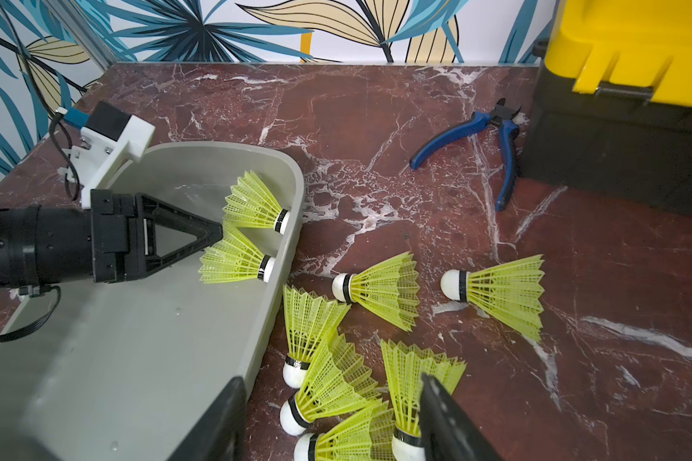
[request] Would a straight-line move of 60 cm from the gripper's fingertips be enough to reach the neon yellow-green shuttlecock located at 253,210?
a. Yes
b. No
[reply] a
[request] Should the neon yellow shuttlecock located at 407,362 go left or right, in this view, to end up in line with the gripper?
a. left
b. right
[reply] a
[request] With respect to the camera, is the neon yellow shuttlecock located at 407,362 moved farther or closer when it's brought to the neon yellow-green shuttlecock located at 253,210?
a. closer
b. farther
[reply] b
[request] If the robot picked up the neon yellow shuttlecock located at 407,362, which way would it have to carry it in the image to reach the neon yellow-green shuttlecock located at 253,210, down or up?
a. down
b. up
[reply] b
